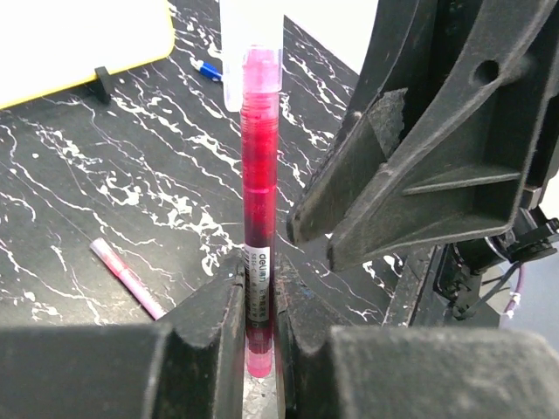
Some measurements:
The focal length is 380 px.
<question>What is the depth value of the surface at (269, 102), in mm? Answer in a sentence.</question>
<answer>The surface at (269, 102) sits 92 mm from the camera.</answer>
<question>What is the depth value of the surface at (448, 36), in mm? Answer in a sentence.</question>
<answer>The surface at (448, 36) sits 152 mm from the camera.</answer>
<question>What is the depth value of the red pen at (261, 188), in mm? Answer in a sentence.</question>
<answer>The red pen at (261, 188) sits 103 mm from the camera.</answer>
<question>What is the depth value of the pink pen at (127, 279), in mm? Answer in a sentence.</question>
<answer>The pink pen at (127, 279) sits 341 mm from the camera.</answer>
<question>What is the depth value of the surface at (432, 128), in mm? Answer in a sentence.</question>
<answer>The surface at (432, 128) sits 124 mm from the camera.</answer>
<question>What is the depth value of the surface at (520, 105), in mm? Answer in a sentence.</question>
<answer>The surface at (520, 105) sits 130 mm from the camera.</answer>
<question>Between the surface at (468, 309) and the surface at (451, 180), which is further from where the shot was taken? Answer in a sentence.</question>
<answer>As for the surface at (451, 180) and the surface at (468, 309), the farther away is the surface at (468, 309).</answer>
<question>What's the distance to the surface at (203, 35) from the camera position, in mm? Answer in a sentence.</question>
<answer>From the lens, the surface at (203, 35) is about 594 mm away.</answer>
